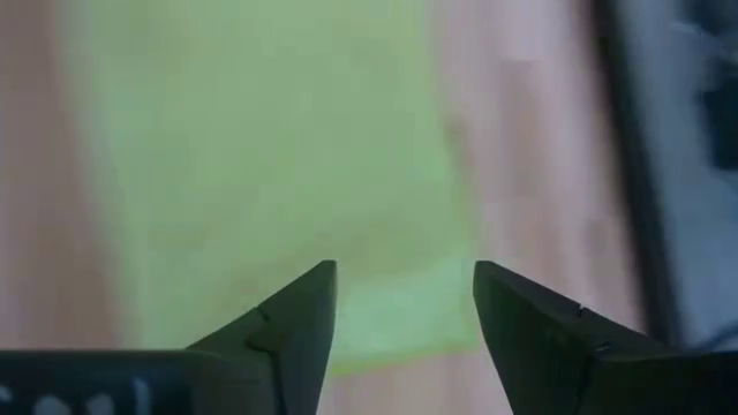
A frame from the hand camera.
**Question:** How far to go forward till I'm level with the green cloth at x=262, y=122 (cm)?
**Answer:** About 8.0 centimetres

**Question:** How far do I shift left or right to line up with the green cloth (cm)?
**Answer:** 6.1 centimetres left

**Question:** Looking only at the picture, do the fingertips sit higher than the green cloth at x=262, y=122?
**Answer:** No

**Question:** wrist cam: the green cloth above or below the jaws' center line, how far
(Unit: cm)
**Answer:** 3.3 centimetres up

